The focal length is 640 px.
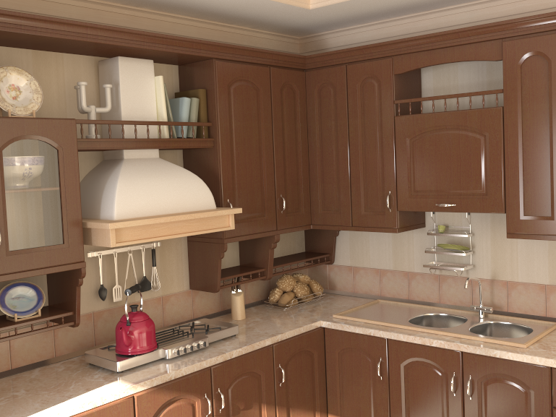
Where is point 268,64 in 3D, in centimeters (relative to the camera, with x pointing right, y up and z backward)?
(-5, 80, -355)

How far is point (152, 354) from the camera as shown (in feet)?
9.39

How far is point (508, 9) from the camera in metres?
3.21

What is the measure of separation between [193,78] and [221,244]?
0.89 m

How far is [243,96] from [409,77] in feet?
3.04

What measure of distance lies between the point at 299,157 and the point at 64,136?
4.87 ft

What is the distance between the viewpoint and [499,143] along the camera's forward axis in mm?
3009

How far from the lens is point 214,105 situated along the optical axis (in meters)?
3.30

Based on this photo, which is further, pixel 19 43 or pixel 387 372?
pixel 387 372

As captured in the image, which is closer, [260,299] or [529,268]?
[529,268]

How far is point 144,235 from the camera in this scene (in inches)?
112

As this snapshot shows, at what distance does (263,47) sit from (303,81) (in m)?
0.37

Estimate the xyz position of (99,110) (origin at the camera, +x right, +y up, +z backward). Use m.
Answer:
(-0.80, 0.44, -2.93)

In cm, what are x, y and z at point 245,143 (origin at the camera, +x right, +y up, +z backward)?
(-17, 35, -344)

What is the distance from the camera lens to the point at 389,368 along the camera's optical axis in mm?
3201

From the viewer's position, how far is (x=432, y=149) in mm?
3260

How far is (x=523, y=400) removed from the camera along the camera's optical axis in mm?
2744

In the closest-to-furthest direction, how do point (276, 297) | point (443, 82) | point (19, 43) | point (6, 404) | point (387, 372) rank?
point (6, 404)
point (19, 43)
point (387, 372)
point (443, 82)
point (276, 297)

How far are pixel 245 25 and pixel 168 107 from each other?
2.85 ft

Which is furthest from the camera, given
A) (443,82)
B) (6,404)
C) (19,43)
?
(443,82)

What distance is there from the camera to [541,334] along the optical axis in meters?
2.94

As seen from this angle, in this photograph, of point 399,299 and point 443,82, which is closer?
point 443,82

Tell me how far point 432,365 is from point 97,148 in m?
1.84
